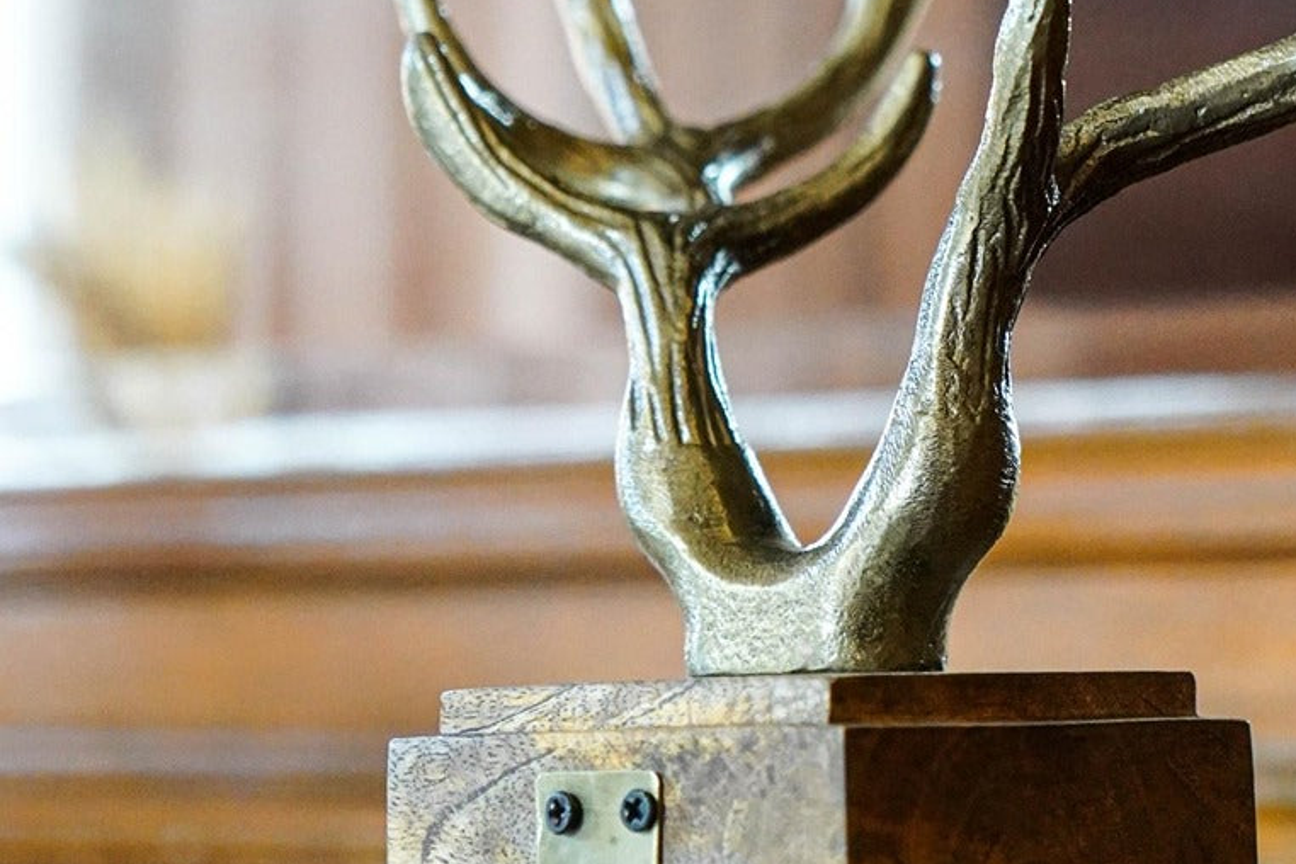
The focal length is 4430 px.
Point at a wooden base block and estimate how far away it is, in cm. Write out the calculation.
Location: (866, 837)
Opposite edges: (395, 812), (1252, 849)
Span in pixels = √((1252 - 395)² + (849 - 812)²) = 858 px
Physical span ≈ 10.0 cm
Distance = focal length × physical span / span in pixels = 4430 × 10.0 / 858 = 51.6 cm
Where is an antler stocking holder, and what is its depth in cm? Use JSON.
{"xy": [849, 625], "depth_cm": 52.5}
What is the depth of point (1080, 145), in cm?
53.5
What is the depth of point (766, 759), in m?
0.51
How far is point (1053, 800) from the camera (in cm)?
51.9
